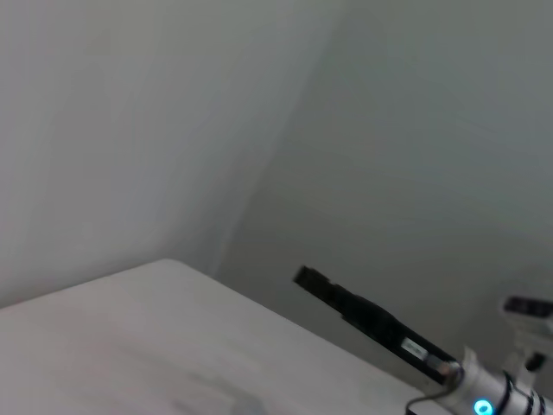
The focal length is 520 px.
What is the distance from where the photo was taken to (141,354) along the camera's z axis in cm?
55.6

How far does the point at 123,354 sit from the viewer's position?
1.779 feet

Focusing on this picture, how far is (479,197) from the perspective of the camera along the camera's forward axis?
3.203 ft

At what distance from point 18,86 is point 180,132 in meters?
0.28

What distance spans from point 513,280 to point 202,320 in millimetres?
608

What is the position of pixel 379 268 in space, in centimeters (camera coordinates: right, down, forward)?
(21.8, 11.8, 105.5)

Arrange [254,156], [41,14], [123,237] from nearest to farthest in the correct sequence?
[41,14] < [123,237] < [254,156]

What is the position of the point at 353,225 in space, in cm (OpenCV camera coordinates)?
(16.7, 3.1, 105.9)

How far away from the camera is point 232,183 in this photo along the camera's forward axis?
0.92m

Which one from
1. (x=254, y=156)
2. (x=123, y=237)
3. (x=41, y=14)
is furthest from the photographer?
(x=254, y=156)

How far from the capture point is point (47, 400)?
16.86 inches

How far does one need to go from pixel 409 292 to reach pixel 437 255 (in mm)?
93

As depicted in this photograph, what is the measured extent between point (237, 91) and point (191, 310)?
317 mm

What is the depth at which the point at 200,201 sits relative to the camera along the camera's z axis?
83.2 cm

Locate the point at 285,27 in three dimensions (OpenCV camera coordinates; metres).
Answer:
(0.022, -0.275, 0.798)

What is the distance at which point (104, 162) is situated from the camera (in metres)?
0.55

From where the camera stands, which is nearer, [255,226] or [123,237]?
[123,237]

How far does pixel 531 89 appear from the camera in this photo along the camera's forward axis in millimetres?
927

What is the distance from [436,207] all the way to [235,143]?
16.39 inches

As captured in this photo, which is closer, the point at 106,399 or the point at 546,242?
the point at 106,399

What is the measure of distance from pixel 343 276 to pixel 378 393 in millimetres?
373

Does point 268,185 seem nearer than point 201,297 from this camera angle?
No

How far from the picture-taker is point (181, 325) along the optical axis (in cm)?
65.7
